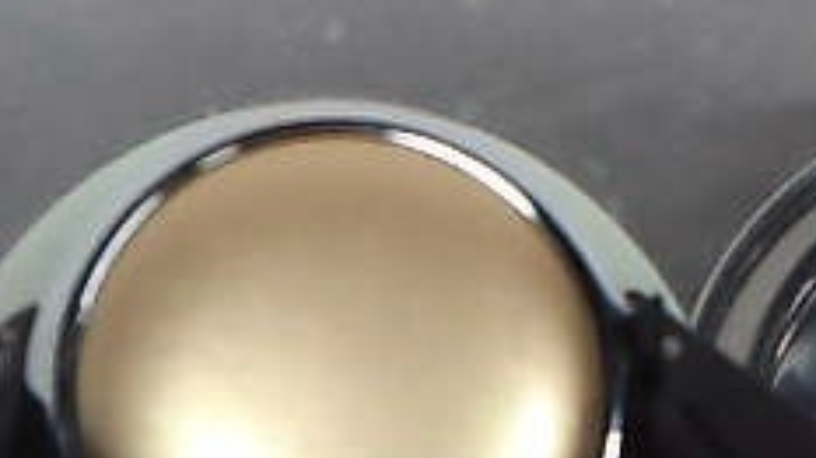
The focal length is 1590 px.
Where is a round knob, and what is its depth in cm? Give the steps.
Location: (344, 396)
Opposite edges: (75, 393), (604, 393)
Size in the image = 604 - 75 = 529 px
Actual size ~ 3.6 cm
Depth = focal length * actual size / size in the image = 1590 * 3.6 / 529 = 10.8 cm
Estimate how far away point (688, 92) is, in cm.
64.2
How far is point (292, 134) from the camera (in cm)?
11.7
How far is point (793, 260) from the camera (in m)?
0.399
